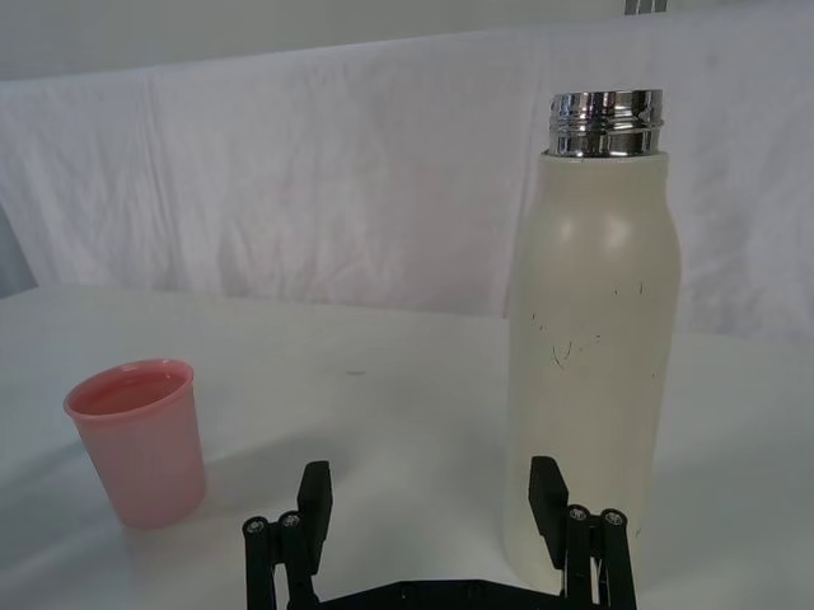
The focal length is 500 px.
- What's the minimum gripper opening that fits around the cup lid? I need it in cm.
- 2.3 cm
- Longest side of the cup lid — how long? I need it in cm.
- 4.1 cm
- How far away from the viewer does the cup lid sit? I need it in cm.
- 18.5 cm
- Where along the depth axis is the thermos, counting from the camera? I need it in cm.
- 19.7 cm
